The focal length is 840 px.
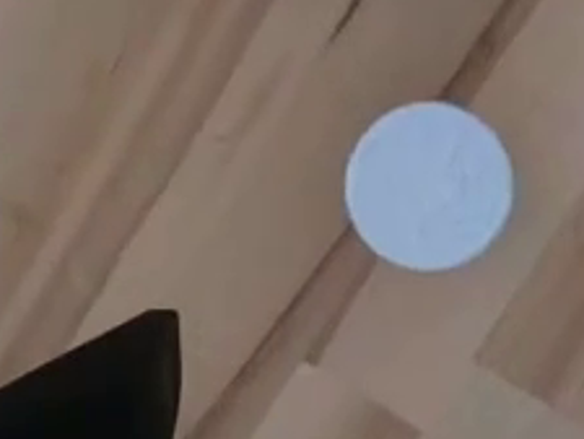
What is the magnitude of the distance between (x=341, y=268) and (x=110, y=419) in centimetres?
18.9

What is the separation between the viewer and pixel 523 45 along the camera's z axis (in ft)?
0.830

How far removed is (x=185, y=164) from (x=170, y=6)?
50 mm

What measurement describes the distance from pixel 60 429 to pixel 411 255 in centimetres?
12.3

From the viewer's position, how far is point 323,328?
0.900 feet

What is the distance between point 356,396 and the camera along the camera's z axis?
276 millimetres

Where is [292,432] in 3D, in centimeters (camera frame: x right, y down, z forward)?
(0.1, 7.1, 28.1)

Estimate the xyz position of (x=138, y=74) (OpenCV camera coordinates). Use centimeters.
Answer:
(-4.7, -4.6, 27.2)

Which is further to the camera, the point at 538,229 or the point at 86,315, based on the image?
the point at 86,315

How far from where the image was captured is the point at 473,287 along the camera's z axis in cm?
26.5

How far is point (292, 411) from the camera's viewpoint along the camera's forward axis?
0.280 metres

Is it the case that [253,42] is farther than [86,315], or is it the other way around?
[86,315]

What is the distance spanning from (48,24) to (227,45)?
5.8 cm

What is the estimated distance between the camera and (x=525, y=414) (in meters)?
0.268

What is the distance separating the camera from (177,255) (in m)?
0.279

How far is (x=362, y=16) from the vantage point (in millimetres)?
259

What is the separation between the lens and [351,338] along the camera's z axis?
274mm

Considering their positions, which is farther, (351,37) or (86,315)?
(86,315)

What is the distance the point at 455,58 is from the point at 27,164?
14.2 centimetres

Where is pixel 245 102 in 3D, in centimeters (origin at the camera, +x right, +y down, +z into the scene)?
(-1.4, -3.7, 26.8)

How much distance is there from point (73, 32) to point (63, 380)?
208 millimetres
